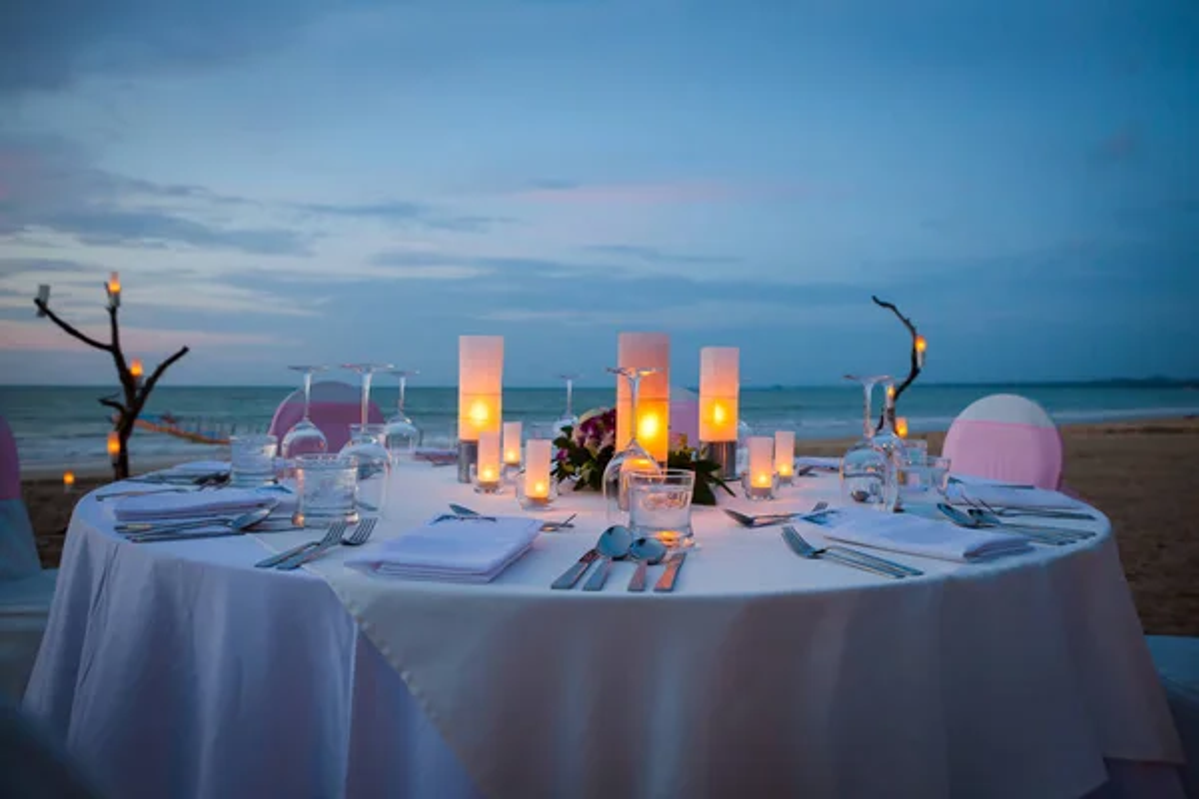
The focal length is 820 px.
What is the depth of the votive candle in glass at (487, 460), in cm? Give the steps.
Opposite edges: (488, 431), (488, 492)
Real size parallel to the image plane ≈ 15.1 cm
Size in the image = 492 - 431 = 61 px
Distance from the camera = focal length · real size / size in the image = 820 · 15.1 / 61 = 203.0 cm
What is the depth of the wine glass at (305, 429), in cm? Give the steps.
Opposite edges: (304, 364), (303, 455)
Real size parallel to the image plane ≈ 22.9 cm
Size in the image = √((304 - 303)² + (455 - 364)²) = 91 px
Distance from the camera = focal length · real size / size in the image = 820 · 22.9 / 91 = 206.4 cm
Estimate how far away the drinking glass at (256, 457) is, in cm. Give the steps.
Opposite edges: (253, 433), (253, 486)
Real size parallel to the image plane ≈ 12.9 cm
Size in the image = 486 - 433 = 53 px
Distance from the camera = focal length · real size / size in the image = 820 · 12.9 / 53 = 199.6 cm
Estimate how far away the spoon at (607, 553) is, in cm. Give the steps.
Opposite edges: (620, 524), (599, 590)
Real size parallel to the image plane ≈ 10.8 cm
Size in the image = √((620 - 599)² + (590 - 524)²) = 69 px
Distance from the camera = focal length · real size / size in the image = 820 · 10.8 / 69 = 128.3 cm
